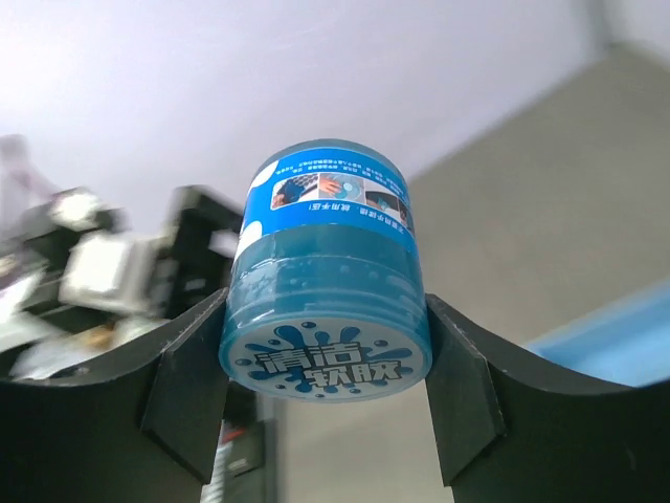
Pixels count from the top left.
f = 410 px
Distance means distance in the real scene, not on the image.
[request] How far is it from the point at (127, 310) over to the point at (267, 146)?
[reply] 18.1 inches.
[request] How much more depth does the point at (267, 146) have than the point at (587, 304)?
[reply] 10.3 inches.
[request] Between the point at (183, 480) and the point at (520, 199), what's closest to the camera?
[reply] The point at (183, 480).
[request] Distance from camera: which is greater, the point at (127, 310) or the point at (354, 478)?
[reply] The point at (354, 478).
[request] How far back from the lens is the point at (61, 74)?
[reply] 22.4 inches.
